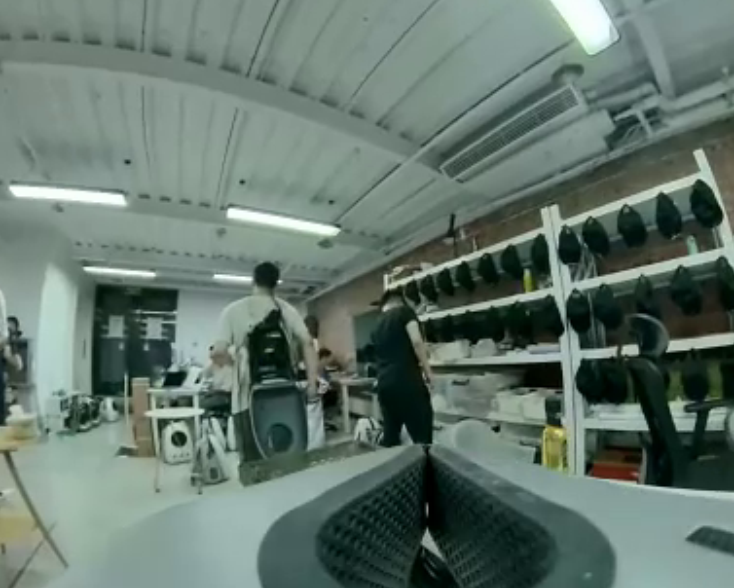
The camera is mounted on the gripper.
By how much does the camera's distance to the surface at column 623, row 125 exceed its distance to the yellow bottle at column 553, row 446 in cm? Reply in plain English.
The front-to-back separation from the yellow bottle at column 553, row 446 back to the surface at column 623, row 125 is 111cm.

How far is the surface at column 583, row 82 from me, looking through this camera in cm? Reply in plain English.
The image puts the surface at column 583, row 82 at a depth of 161cm.

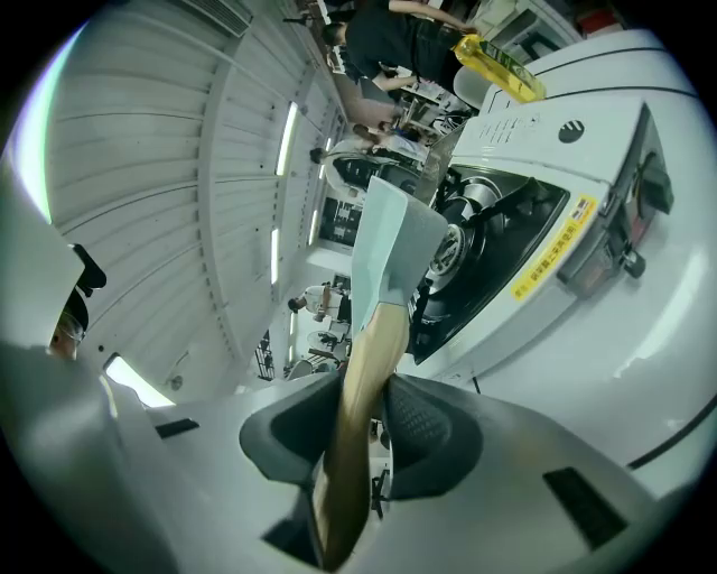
By how much does the camera's distance to the surface at column 259, row 230 exceed its distance to the surface at column 234, row 238 in cm? Reply in plain English.
The front-to-back separation from the surface at column 234, row 238 back to the surface at column 259, row 230 is 71cm.

How far is the surface at column 211, row 341 from me, looking through this camera in cm? Reply in plain English.
The image puts the surface at column 211, row 341 at a depth of 234cm.

